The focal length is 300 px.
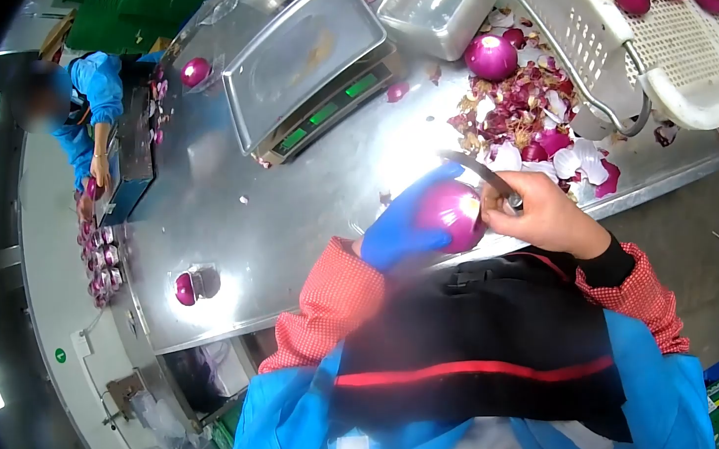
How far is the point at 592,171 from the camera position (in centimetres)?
37.0

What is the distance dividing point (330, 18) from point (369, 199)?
0.347 meters

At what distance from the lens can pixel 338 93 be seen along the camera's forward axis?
496mm

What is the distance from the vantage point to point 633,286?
0.648 ft

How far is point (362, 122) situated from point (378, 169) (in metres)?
0.096

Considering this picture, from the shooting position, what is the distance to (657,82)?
0.394ft

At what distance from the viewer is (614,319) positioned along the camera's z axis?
0.608 feet

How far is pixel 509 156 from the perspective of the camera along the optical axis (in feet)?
1.340

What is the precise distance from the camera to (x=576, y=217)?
233 millimetres

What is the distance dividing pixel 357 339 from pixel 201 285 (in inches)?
28.79

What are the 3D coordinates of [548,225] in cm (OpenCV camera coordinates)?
(17.3, -0.1, 24.0)

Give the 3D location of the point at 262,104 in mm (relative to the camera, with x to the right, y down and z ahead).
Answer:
(-193, -226, 526)

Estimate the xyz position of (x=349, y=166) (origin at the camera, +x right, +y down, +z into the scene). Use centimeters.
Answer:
(-2.1, -11.0, 57.6)

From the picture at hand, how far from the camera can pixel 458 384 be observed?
18.1cm

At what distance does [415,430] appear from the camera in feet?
0.533

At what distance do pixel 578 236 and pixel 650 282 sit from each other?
0.312ft
